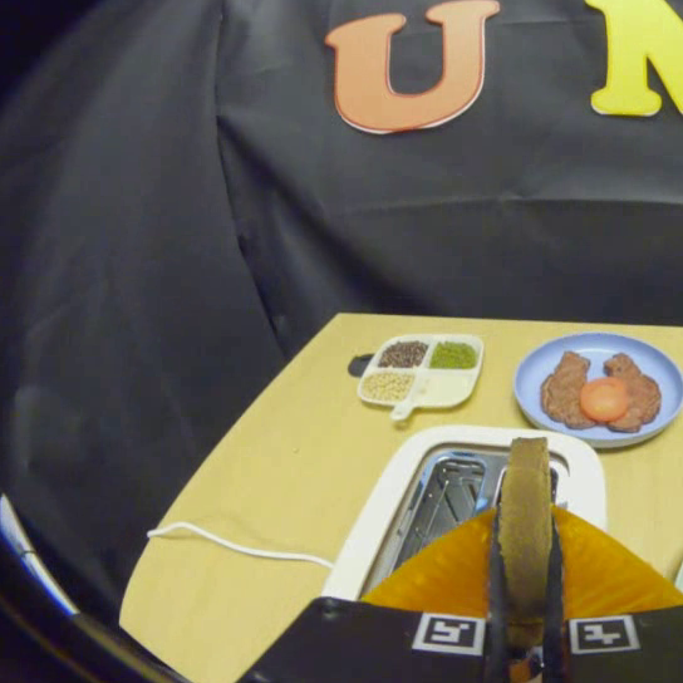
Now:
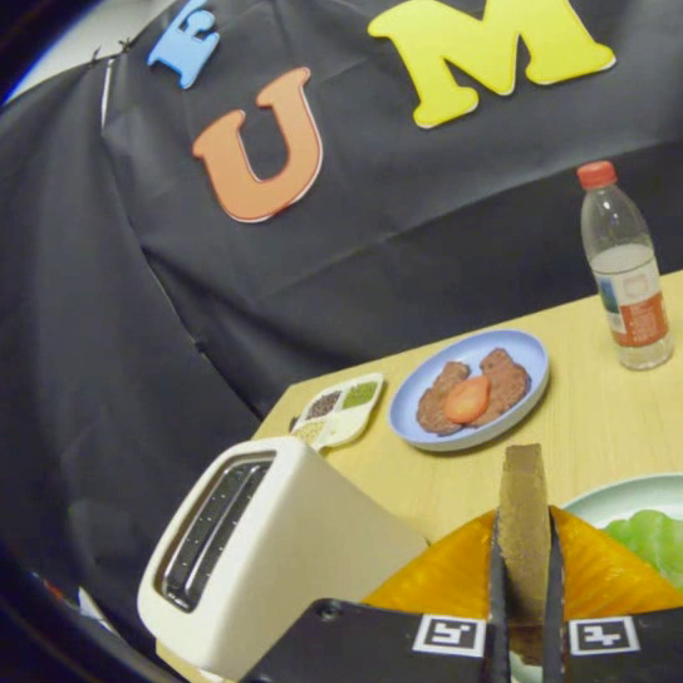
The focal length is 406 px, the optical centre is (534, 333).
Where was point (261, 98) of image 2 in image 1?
[433, 13]
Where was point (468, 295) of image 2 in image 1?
[566, 283]
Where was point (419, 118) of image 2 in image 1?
[596, 101]
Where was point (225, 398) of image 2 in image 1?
[249, 305]
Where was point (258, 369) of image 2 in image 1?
[296, 282]
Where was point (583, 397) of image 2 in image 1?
out of view
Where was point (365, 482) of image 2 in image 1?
hidden
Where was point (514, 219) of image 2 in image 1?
[644, 229]
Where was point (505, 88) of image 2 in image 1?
out of view
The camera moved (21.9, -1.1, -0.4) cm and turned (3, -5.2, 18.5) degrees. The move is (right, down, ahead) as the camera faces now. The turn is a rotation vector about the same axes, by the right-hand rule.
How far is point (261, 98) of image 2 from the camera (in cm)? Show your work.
Same point in image 1: (433, 13)
Lens distortion: too large to triangulate
Depth ≈ 53.2 cm
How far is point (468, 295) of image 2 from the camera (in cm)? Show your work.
Same point in image 1: (566, 283)
Lens distortion: too large to triangulate
Depth ≈ 74.9 cm
